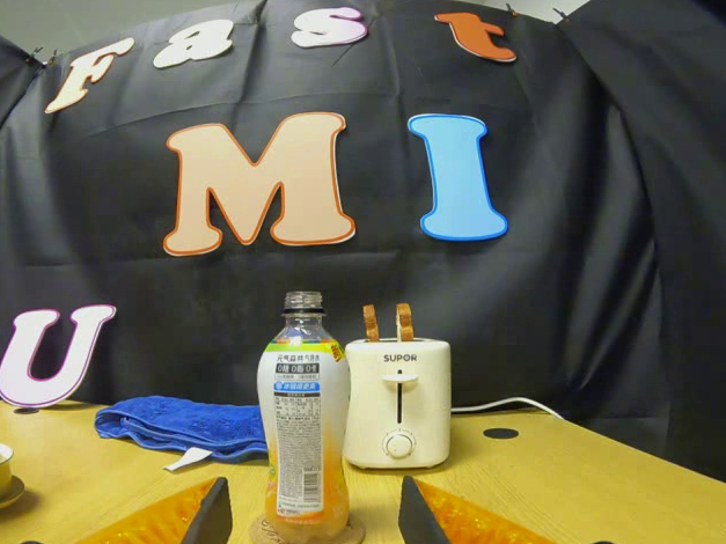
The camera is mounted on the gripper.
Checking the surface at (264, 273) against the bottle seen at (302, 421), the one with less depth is the bottle seen at (302, 421).
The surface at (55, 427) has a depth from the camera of 42.1 cm.
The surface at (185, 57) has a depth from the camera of 80.8 cm.
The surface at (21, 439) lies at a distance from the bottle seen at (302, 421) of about 53.8 cm.
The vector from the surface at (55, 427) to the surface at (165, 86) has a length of 94.4 cm.
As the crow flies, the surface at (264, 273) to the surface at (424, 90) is 58.7 cm.
